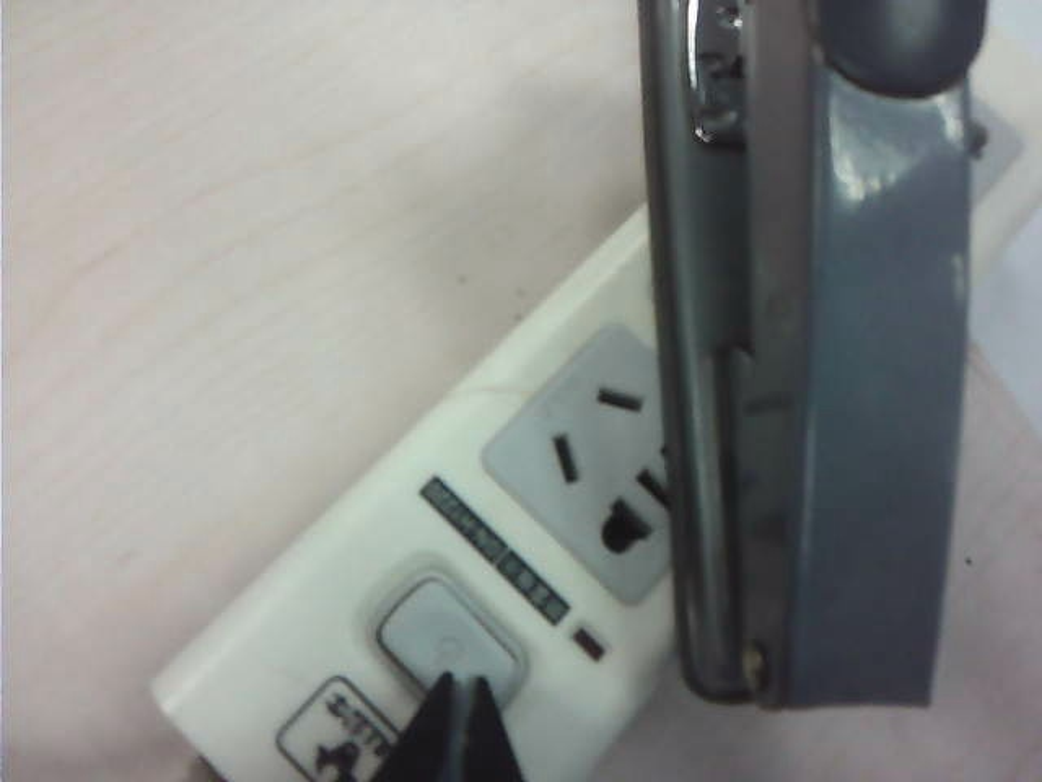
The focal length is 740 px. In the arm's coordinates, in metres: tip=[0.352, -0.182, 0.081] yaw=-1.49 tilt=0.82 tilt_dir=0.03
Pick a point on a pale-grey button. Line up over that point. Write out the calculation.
Pale-grey button: pixel (443, 626)
Going straight down, the gripper lands at: (464, 682)
Error right in the picture ≈ -0.003 m
Error up in the picture ≈ 0.008 m
Picture right, in the arm's axes = (cos(yaw), sin(yaw)) = (cos(-1.49), sin(-1.49)) = (0.081, -0.997)
Picture up, in the arm's axes = (-sin(yaw), cos(yaw)) = (0.997, 0.081)
Move = error right × picture right + error up × picture up = -0.003 × (0.081, -0.997) + 0.008 × (0.997, 0.081) = (0.008, 0.004) m
New position = tip + move = (0.352, -0.182) + (0.008, 0.004) = (0.360, -0.178) m
Length of the move = √(0.008² + 0.004²) = 0.009 m
Lined up before moving (within 0.02 m)? 0.009 < 0.02, so yes
